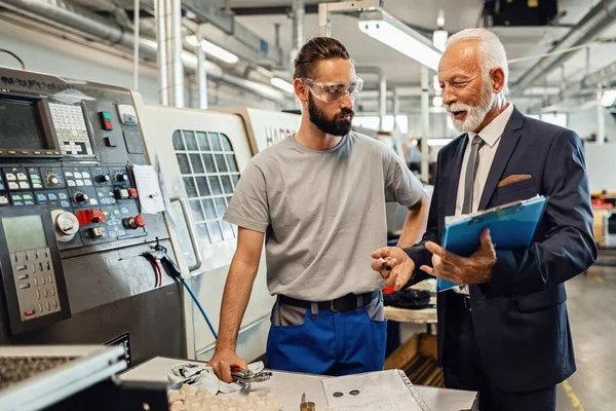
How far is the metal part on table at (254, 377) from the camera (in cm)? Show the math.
Endpoints: (232, 376), (272, 374)
Actual size ≈ 9.2 cm
Size in pixels = √((272 − 232)² + (376 − 374)²) = 40 px
Focal length ≈ 550 px
Distance from the camera = focal length × actual size ÷ size in pixels = 550 × 9.2 ÷ 40 = 126.5 cm
